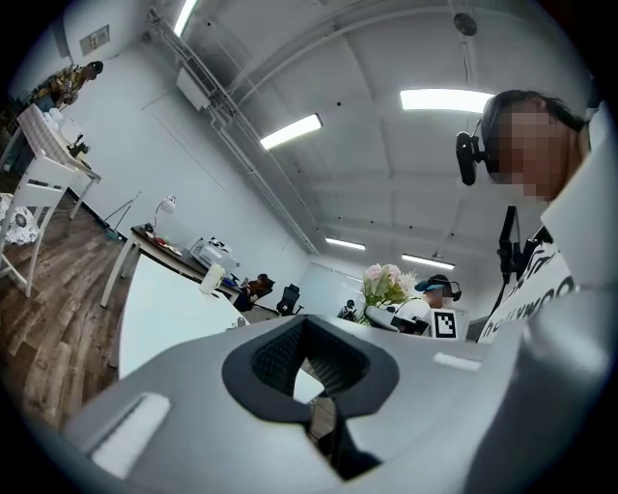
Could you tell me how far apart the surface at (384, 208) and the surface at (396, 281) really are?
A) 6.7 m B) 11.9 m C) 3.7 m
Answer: C
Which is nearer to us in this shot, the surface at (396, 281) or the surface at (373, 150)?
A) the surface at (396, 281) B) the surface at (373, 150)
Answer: A
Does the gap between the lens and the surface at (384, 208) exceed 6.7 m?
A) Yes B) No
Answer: B
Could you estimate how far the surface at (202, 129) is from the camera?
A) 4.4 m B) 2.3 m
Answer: B
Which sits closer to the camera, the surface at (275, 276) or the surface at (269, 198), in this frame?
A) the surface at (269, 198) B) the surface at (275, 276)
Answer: A
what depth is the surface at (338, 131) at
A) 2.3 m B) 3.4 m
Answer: A
